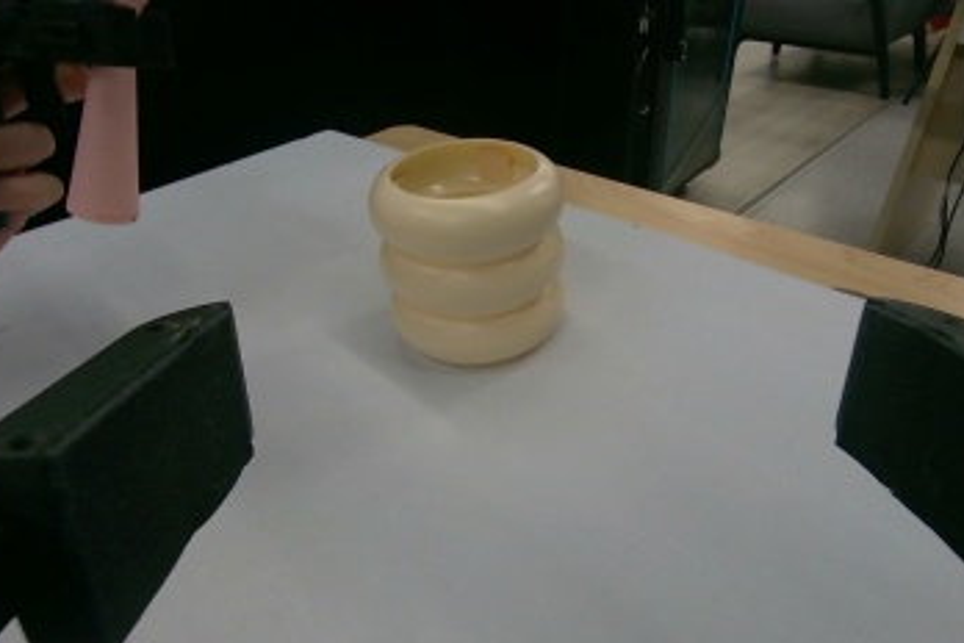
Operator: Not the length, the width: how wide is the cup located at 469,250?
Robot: Maybe 9.5 cm.
